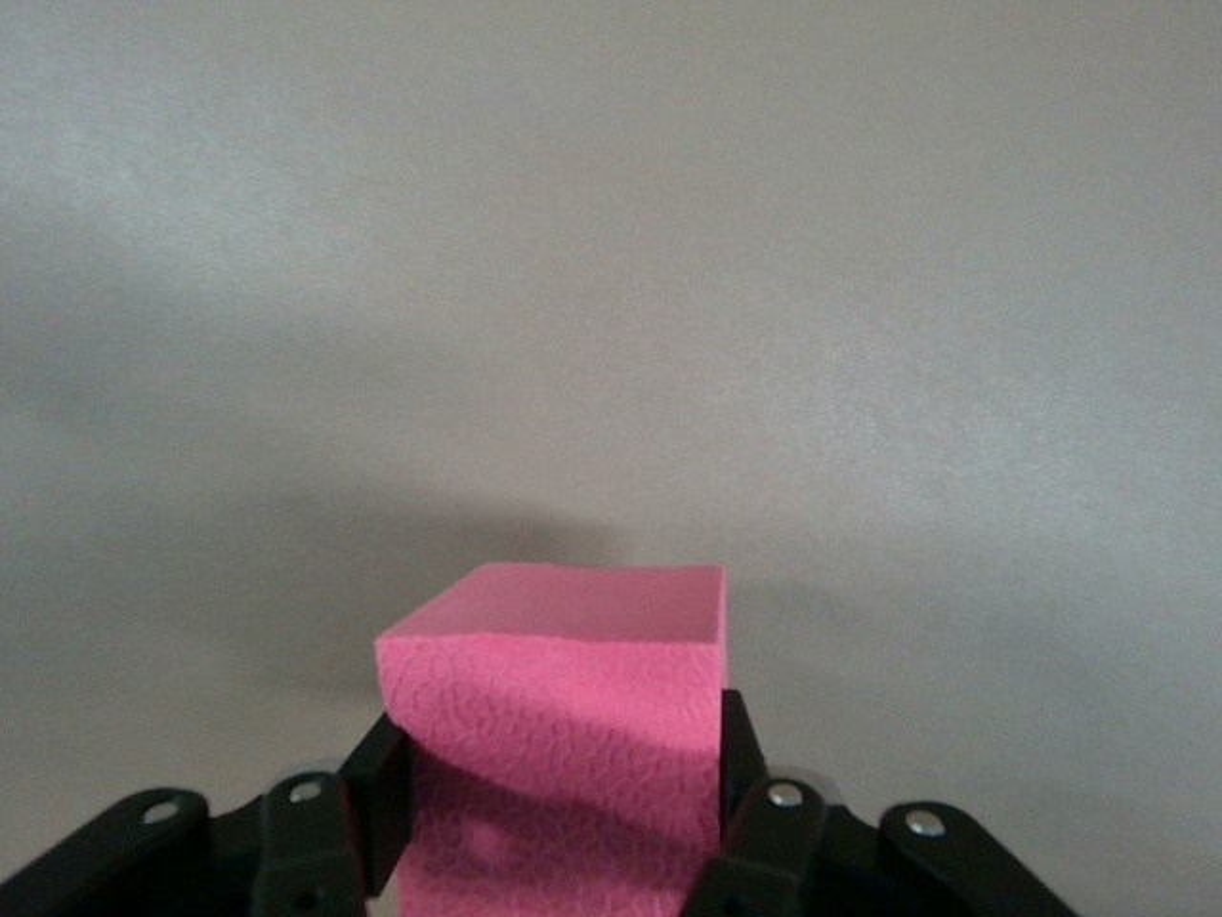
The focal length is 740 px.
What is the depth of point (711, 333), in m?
0.230
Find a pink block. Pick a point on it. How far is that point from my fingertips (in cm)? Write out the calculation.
Where the fingertips would meet: pixel (570, 746), depth ≈ 16.4 cm
Pink block: pixel (554, 688), depth ≈ 12.2 cm
Ahead = object depth - fingertip depth = 12.2 - 16.4 = -4.2 cm
Right of the fingertips ≈ 0.0 cm
Down from the fingertips ≈ -2.6 cm
Distance = √(ahead² + right² + down²) = √((-4.2)² + 0.0² + (-2.6)²) = 4.9 cm
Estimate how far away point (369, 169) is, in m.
0.219
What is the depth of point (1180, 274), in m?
0.236
